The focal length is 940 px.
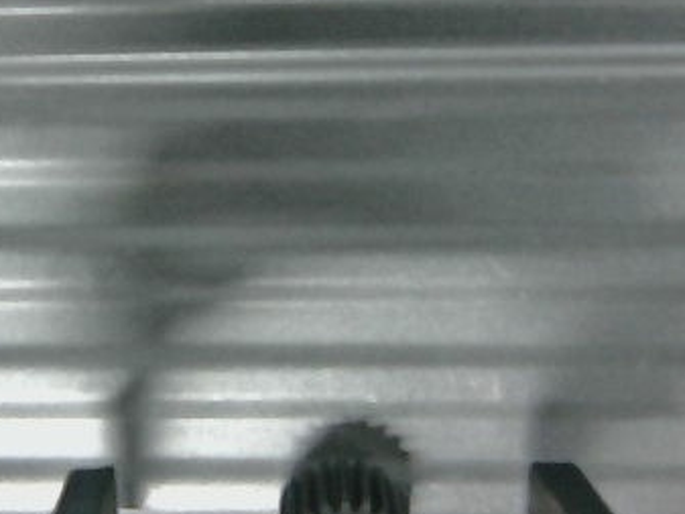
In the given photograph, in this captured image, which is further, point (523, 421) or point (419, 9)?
point (523, 421)

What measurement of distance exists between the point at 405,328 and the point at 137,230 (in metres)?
0.046

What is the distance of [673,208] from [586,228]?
1.4 cm

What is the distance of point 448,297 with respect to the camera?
0.153m

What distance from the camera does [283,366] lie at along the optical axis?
0.155 meters

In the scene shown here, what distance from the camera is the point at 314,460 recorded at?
0.526ft

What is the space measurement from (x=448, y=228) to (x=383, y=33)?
0.032m

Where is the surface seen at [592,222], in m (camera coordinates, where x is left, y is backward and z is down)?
(-0.039, -0.151, -0.006)

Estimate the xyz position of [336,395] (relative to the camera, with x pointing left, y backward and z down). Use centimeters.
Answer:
(0.1, -15.7, 2.2)

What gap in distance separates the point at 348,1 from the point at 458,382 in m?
0.064

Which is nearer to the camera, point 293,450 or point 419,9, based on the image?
point 419,9

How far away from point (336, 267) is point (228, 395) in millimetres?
28

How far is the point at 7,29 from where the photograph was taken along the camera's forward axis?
13.8 centimetres

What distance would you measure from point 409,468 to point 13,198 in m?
0.079

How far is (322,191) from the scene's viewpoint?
147 millimetres

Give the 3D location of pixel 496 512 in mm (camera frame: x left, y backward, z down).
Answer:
(-25, -164, 42)

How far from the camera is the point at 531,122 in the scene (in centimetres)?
14.6

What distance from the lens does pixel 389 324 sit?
6.07 inches

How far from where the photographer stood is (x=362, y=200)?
14.8 centimetres

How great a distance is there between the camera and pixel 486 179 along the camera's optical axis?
0.485 feet
